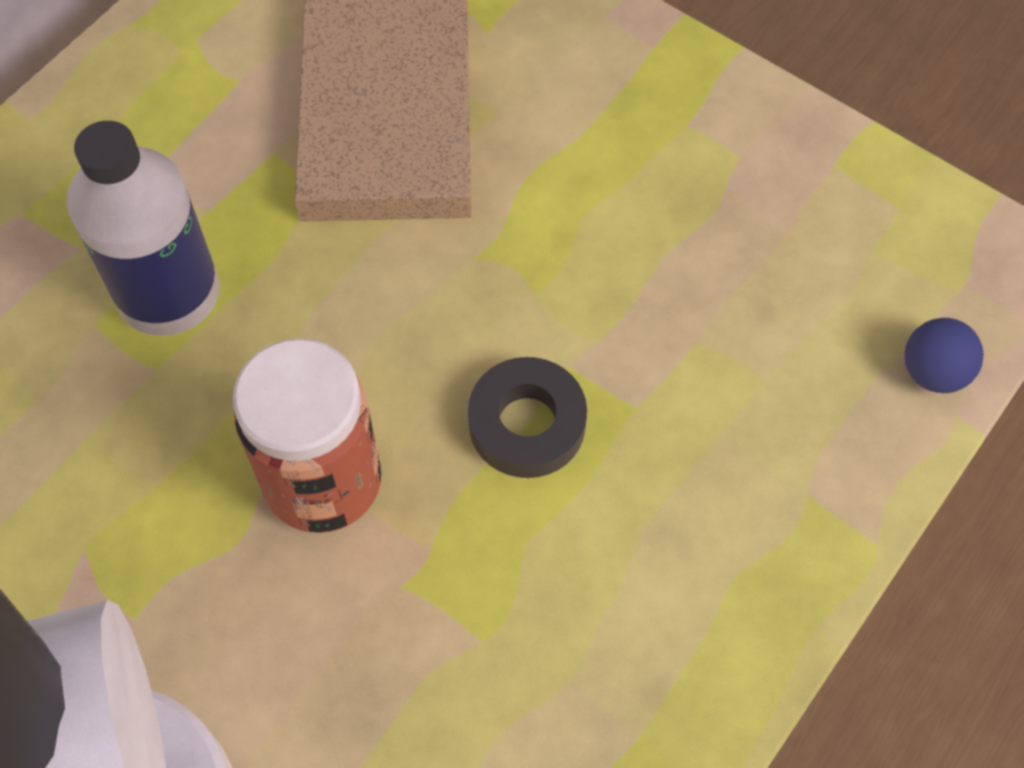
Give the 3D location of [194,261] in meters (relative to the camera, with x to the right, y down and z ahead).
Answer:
(-0.176, -0.068, 0.778)

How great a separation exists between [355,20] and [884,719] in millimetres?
1046

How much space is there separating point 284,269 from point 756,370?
28.5cm

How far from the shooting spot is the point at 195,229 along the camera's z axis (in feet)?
2.522

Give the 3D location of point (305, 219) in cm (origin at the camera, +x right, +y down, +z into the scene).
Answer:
(-12.5, -10.0, 85.0)

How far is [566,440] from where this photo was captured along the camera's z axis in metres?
0.769

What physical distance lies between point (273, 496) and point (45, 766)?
24.3 cm

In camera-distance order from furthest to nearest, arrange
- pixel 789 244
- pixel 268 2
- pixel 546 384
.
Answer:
pixel 268 2, pixel 789 244, pixel 546 384

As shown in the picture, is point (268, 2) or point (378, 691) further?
point (268, 2)

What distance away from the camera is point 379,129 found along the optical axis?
85.4 centimetres

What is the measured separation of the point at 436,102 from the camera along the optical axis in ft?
2.830

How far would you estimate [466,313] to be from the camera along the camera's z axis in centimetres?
82.5

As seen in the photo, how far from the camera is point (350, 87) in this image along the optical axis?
0.867 m

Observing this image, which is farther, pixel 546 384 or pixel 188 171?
pixel 188 171

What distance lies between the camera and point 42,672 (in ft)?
1.592

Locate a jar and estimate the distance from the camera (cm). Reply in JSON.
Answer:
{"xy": [308, 434], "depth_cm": 66.7}

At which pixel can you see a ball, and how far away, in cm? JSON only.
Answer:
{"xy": [944, 355], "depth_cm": 76.9}

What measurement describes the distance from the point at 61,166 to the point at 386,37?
217 mm

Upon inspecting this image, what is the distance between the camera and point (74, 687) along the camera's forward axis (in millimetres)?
508
